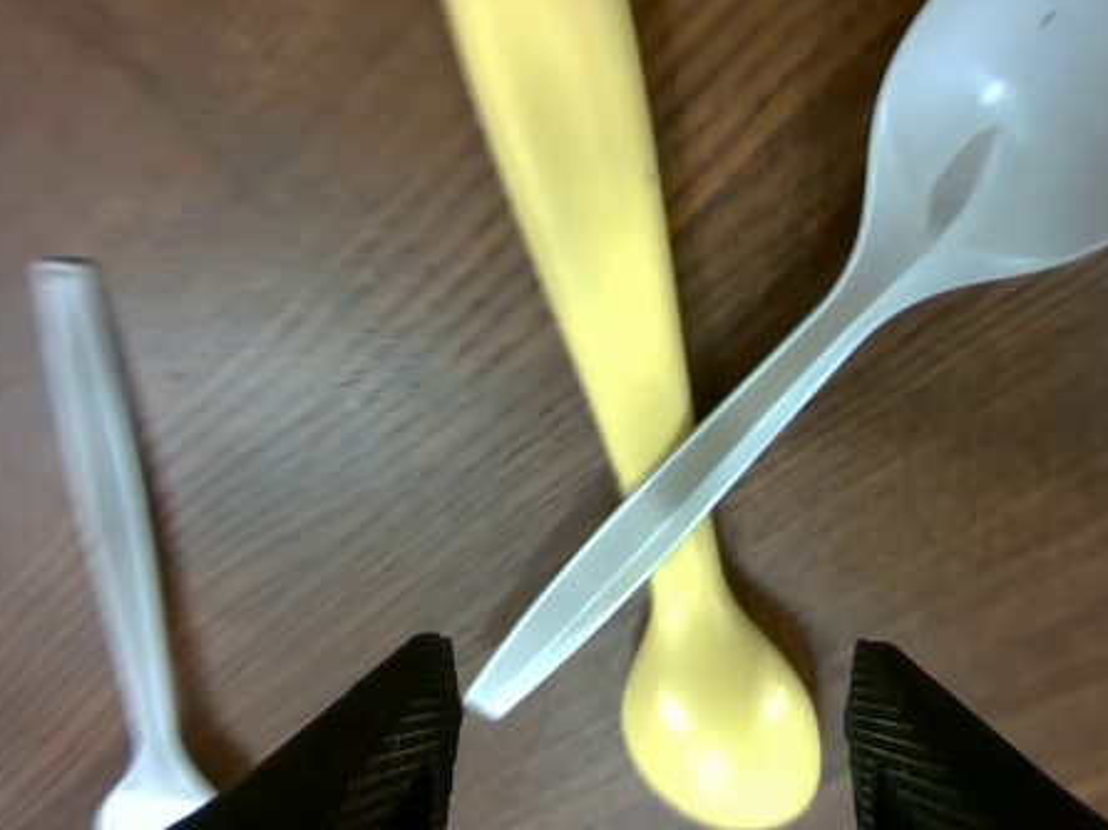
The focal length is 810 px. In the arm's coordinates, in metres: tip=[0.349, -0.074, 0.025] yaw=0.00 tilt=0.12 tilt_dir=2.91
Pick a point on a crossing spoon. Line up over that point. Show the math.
Crossing spoon: pixel (1057, 108)
Where the gripper would land: (675, 527)
Error right in the image ~ 0.044 m
Error up in the image ~ 0.062 m
Image right, in the arm's axes = (cos(yaw), sin(yaw)) = (cos(0.00), sin(0.00)) = (1.000, 0.000)
Image up, in the arm's axes = (-sin(yaw), cos(yaw)) = (0.000, 1.000)
Move = error right * image right + error up * image up = 0.044 * (1.000, 0.000) + 0.062 * (0.000, 1.000) = (0.044, 0.062) m
Goal = tip + move = (0.349, -0.074) + (0.044, 0.062) = (0.393, -0.012) m
Length of the move = sqrt(0.044**2 + 0.062**2) = 0.076 m
Lined up before moving (within 0.02 m)? 0.076 >= 0.02, so no
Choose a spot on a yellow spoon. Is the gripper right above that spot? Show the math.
Yellow spoon: pixel (585, 309)
Where the gripper would land: (675, 527)
Error right in the image ~ -0.013 m
Error up in the image ~ 0.034 m
Image right, in the arm's axes = (cos(yaw), sin(yaw)) = (cos(0.00), sin(0.00)) = (1.000, 0.000)
Image up, in the arm's axes = (-sin(yaw), cos(yaw)) = (0.000, 1.000)
Move = error right * image right + error up * image up = -0.013 * (1.000, 0.000) + 0.034 * (0.000, 1.000) = (-0.013, 0.034) m
Goal = tip + move = (0.349, -0.074) + (-0.013, 0.034) = (0.336, -0.040) m
Length of the move = sqrt((-0.013)**2 + 0.034**2) = 0.036 m
Lined up (within 0.02 m)? 0.036 >= 0.02, so no
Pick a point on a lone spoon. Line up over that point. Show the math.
Lone spoon: pixel (98, 483)
Where the gripper would land: (675, 527)
Error right in the image ~ -0.108 m
Error up in the image ~ -0.007 m (measured parallel to the ground, though from here the point appears above the landing spot)
Image right, in the arm's axes = (cos(yaw), sin(yaw)) = (cos(0.00), sin(0.00)) = (1.000, 0.000)
Image up, in the arm's axes = (-sin(yaw), cos(yaw)) = (0.000, 1.000)
Move = error right * image right + error up * image up = -0.108 * (1.000, 0.000) + (-0.007) * (0.000, 1.000) = (-0.108, -0.007) m
Goal = tip + move = (0.349, -0.074) + (-0.108, -0.007) = (0.241, -0.081) m
Length of the move = sqrt((-0.108)**2 + (-0.007)**2) = 0.108 m
Lined up before moving (within 0.02 m)? 0.108 >= 0.02, so no
